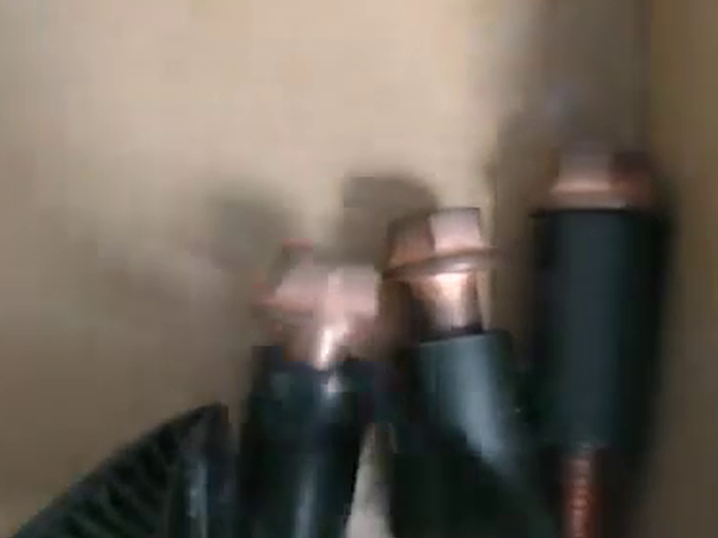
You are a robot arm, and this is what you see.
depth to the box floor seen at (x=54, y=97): 0.145 meters
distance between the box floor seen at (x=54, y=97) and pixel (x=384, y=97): 0.057 meters
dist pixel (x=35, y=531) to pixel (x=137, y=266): 0.058 meters
